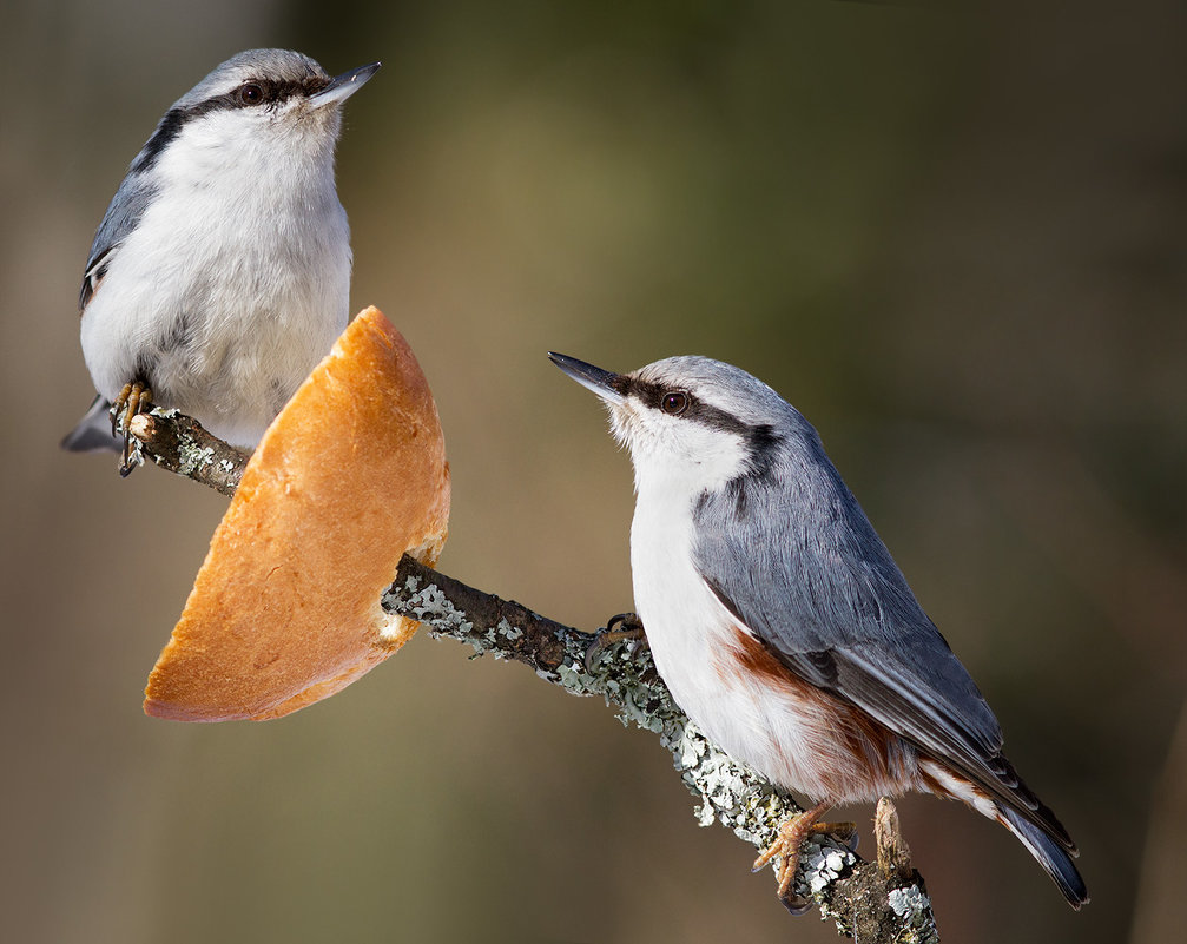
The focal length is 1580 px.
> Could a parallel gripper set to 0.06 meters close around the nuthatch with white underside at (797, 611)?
yes
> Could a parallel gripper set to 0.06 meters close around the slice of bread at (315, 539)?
yes
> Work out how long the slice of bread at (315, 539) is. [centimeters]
It's about 6.3 centimeters long.
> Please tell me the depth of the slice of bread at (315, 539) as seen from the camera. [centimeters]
Depth: 23.6 centimeters.
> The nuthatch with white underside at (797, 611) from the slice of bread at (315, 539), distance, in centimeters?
Estimated: 8.9 centimeters.
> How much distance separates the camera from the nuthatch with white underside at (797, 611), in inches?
Looks like 10.9 inches.
